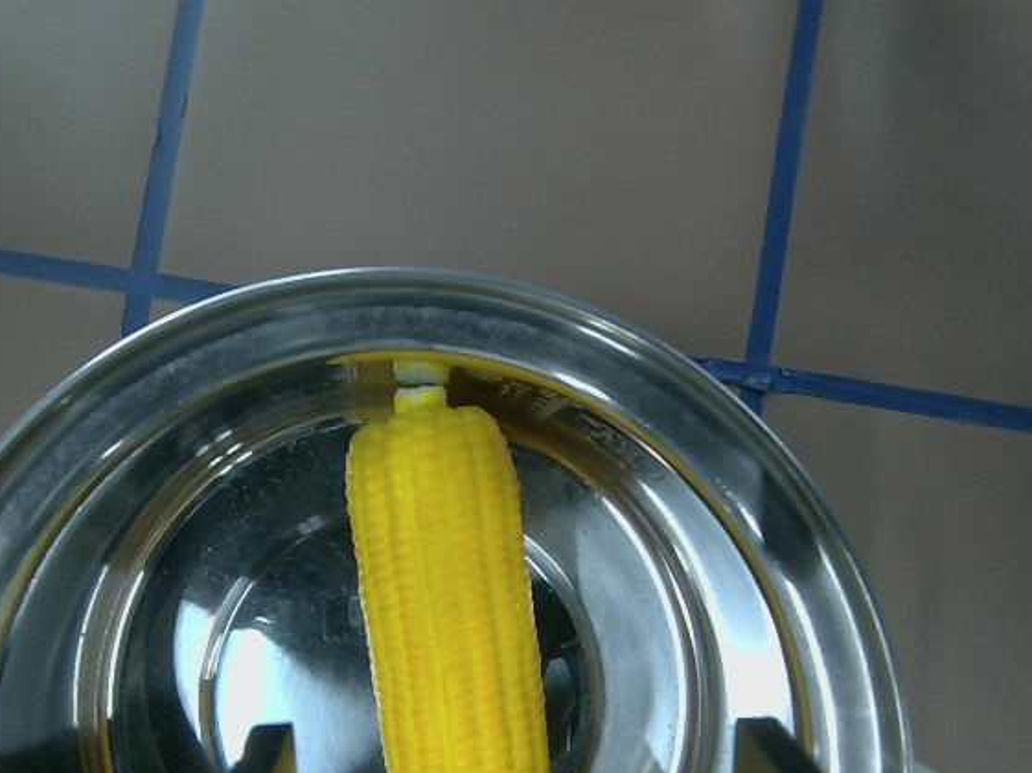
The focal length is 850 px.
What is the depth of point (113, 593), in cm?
25.2
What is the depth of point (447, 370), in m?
0.221
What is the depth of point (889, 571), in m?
0.333
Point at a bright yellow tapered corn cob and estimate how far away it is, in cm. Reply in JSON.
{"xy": [433, 479], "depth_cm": 22.7}
